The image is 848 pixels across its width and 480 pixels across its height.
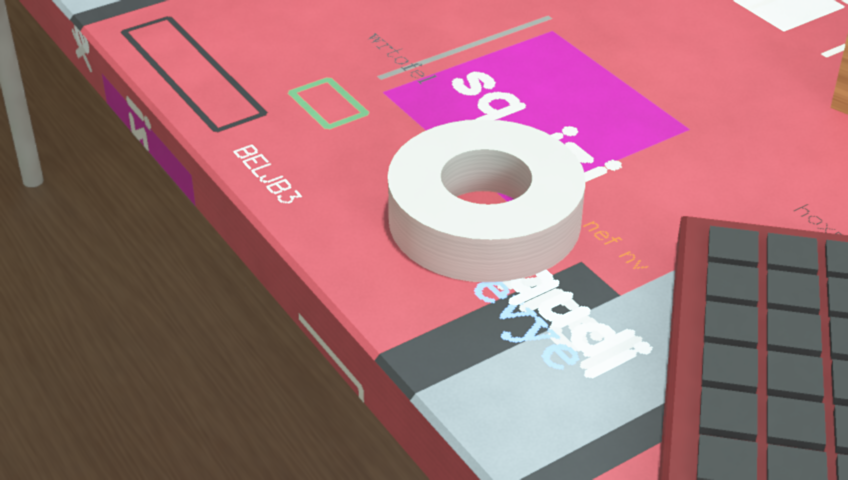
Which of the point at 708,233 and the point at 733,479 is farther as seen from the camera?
the point at 708,233

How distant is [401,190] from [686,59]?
0.164m

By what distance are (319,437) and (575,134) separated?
1130mm

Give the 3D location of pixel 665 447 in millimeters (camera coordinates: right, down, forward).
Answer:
(69, 59, 391)

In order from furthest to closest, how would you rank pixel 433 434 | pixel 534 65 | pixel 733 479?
pixel 534 65, pixel 433 434, pixel 733 479

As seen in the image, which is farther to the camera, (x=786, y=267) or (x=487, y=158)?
(x=487, y=158)

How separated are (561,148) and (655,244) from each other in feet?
0.157

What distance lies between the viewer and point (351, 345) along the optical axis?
1.478 feet

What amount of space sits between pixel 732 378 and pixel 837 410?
31 mm

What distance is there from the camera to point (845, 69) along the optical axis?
53.1 cm

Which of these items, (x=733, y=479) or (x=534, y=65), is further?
(x=534, y=65)

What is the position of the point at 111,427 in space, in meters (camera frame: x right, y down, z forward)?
(-0.368, 0.221, 1.623)

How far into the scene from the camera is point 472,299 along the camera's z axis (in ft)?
1.501

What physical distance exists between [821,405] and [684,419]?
0.040 meters

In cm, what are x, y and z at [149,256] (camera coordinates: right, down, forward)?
(-37.1, 2.2, 186.1)

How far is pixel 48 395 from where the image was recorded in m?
1.663

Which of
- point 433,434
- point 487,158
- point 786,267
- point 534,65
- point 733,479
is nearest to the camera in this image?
point 733,479

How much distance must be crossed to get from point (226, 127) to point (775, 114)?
21.5 cm

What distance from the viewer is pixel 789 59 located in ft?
1.876

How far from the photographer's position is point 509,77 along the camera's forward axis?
56.1cm

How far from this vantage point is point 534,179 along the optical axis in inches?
18.77

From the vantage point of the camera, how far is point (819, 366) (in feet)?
1.346

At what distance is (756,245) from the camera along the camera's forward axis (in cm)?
45.3
